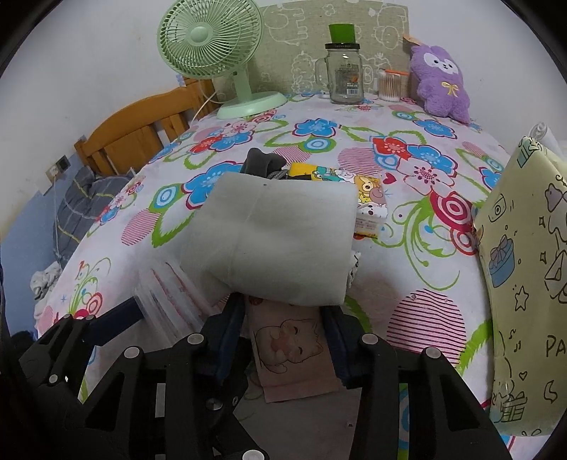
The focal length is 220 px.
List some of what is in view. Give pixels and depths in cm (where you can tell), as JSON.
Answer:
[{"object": "folded pale grey cloth", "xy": [276, 241], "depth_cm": 10.3}, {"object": "purple plush toy", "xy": [443, 85]}, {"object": "dark grey cloth", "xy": [263, 162], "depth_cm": 15.4}, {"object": "glass jar", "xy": [344, 78]}, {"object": "yellow printed bag", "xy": [525, 283]}, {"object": "green fan", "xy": [212, 46]}]

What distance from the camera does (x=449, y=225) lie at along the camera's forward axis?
145 millimetres

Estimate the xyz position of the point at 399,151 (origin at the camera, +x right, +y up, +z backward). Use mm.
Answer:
(144, 111, -223)

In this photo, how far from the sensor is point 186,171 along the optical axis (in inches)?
10.86

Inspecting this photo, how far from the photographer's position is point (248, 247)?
4.02 inches

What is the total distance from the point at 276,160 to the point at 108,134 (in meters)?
0.992

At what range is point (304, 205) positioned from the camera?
0.111 m

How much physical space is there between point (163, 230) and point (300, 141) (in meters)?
0.205

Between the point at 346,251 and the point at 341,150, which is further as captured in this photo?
the point at 341,150

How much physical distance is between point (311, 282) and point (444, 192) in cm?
18.1

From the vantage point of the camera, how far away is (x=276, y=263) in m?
0.097

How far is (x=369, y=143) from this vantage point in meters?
0.245

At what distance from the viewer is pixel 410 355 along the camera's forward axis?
0.067 m

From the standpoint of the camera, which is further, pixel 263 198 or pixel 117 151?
pixel 117 151

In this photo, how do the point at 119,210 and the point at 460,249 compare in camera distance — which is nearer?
the point at 460,249

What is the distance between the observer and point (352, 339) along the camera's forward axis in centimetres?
7.8

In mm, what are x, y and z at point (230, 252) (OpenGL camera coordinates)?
(-24, -5, -102)

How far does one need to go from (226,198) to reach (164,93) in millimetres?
720
